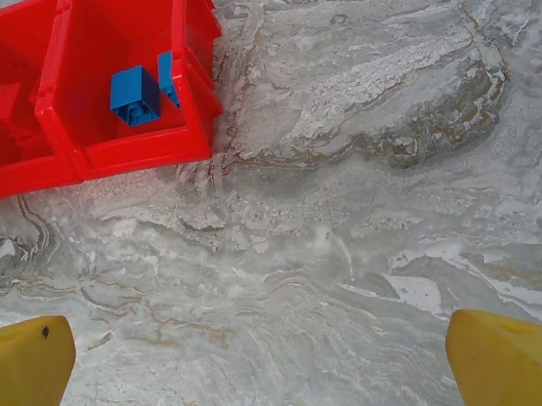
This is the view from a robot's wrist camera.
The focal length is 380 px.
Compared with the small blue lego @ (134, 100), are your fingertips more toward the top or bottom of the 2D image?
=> bottom
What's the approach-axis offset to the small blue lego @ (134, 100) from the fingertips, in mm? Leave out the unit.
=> 260
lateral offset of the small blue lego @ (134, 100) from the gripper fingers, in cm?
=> 10.5 left
